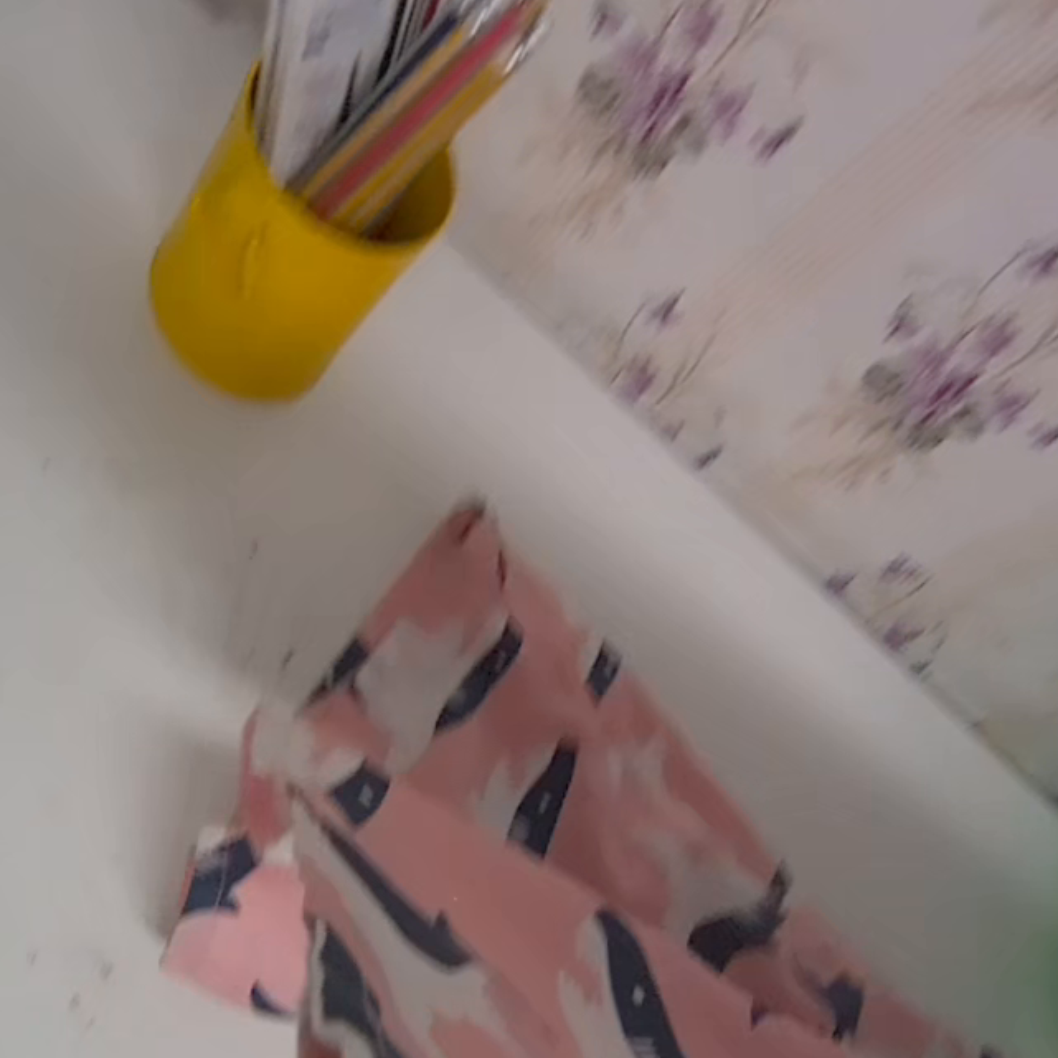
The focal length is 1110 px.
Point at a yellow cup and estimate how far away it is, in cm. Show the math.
Location: (269, 279)
Opposite edges: (190, 195), (381, 296)
Size in the image = sqrt((381 - 190)^2 + (296 - 195)^2) = 216 px
Actual size: about 8.4 cm
Depth = focal length * actual size / size in the image = 1110 * 8.4 / 216 = 43.2 cm
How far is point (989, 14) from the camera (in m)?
0.471
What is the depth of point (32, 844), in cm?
39.8
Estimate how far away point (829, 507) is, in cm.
65.9
